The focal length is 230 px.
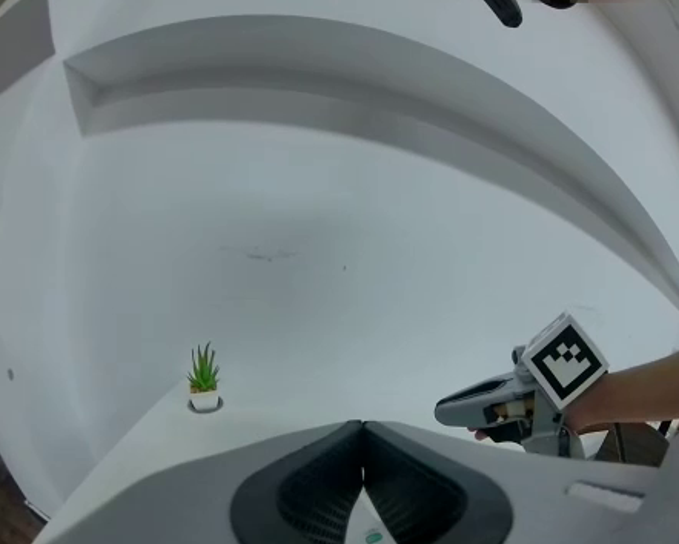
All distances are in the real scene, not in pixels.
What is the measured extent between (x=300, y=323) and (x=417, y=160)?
45.8 centimetres

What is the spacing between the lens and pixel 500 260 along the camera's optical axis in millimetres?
537

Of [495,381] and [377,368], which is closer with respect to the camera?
[495,381]

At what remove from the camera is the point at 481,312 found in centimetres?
53.1

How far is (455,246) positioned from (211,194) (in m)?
0.562

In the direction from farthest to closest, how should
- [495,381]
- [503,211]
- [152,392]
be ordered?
[503,211] > [152,392] > [495,381]

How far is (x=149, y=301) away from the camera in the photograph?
453 millimetres

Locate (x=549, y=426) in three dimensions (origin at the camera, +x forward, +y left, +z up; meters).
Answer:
(0.139, -0.201, -0.141)

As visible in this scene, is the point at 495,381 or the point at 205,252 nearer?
the point at 495,381

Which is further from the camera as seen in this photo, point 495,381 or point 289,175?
point 289,175

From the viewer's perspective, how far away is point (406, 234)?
50.9 cm

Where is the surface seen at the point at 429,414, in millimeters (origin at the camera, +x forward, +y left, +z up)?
(428, -198, -313)

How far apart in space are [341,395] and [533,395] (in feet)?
1.352

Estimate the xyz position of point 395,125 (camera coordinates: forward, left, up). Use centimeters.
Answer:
(50.8, -12.5, 35.2)

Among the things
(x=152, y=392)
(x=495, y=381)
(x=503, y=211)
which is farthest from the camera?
(x=503, y=211)

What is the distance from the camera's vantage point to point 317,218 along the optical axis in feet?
1.609

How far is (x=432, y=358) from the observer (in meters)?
0.517

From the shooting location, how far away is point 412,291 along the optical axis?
510 millimetres

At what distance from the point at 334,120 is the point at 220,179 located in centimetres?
27.7

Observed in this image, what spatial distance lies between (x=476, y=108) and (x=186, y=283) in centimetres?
79.2

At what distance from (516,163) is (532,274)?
0.328 meters

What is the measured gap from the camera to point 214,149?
18.45 inches

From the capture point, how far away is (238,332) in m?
0.473
